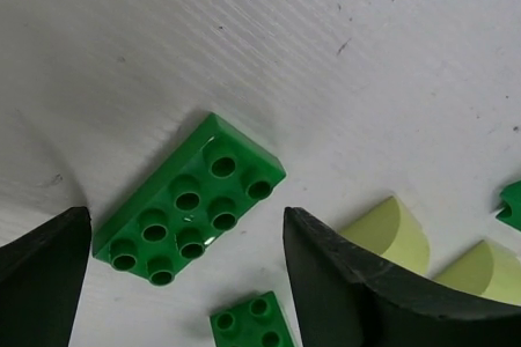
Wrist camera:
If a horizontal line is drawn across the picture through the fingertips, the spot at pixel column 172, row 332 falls below it.
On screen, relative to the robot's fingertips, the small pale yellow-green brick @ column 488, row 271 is lower.
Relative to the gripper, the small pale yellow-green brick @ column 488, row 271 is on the right.
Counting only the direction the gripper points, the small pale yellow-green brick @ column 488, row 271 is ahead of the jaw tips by 8 mm.
